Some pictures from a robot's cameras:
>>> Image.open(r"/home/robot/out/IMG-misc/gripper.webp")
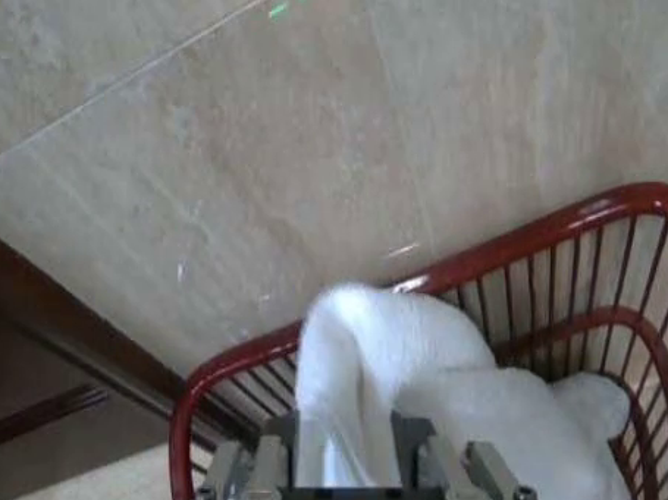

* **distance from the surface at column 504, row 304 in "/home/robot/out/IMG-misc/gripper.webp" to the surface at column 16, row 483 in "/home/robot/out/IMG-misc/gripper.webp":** 893 mm
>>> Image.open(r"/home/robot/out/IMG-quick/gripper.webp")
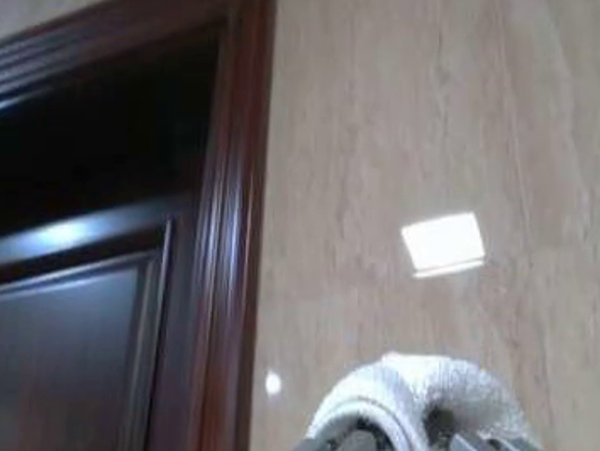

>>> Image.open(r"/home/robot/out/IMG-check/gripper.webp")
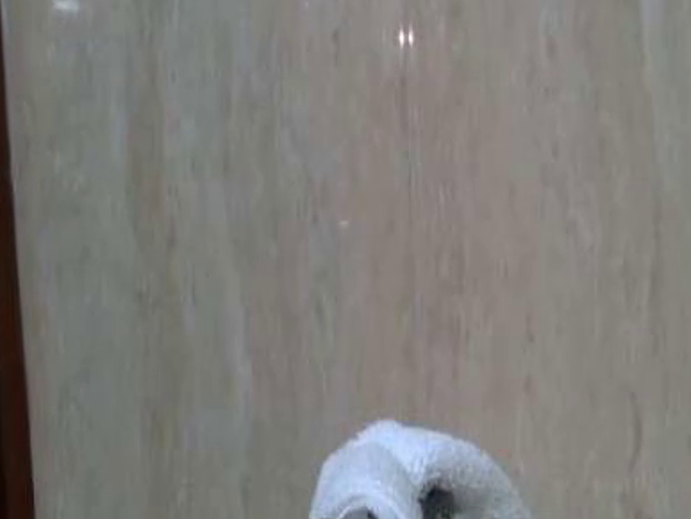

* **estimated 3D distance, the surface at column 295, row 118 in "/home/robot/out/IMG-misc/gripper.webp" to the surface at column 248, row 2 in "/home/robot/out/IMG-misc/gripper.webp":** 56 mm
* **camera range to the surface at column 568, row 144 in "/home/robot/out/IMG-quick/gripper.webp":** 457 mm
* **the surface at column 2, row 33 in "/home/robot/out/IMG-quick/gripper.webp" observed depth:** 871 mm
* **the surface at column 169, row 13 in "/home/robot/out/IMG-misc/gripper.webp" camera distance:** 209 mm
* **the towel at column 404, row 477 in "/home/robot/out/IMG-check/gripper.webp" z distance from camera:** 182 mm
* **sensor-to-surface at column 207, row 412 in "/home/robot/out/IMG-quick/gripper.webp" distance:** 490 mm
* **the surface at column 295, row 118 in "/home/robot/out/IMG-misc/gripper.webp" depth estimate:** 256 mm
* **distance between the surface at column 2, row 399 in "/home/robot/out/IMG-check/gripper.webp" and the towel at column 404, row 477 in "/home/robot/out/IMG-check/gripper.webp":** 277 mm
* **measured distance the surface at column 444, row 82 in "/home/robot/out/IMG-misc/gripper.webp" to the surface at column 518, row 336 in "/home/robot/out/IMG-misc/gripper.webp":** 250 mm
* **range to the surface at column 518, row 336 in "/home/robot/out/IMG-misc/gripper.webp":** 440 mm
